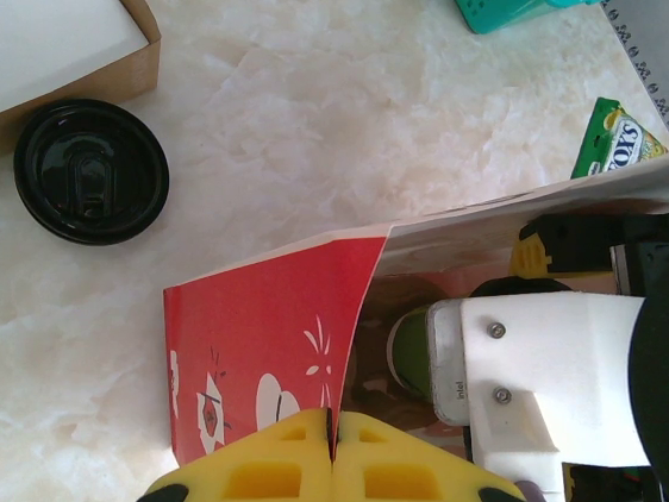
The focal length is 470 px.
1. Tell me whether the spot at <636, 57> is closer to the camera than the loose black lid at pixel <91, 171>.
No.
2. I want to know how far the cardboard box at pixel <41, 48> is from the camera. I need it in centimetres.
29.3
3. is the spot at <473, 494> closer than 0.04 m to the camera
No.
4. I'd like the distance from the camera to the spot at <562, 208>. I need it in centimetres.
18.6
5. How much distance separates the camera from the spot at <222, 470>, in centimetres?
6.8
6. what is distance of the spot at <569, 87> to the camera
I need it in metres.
0.551
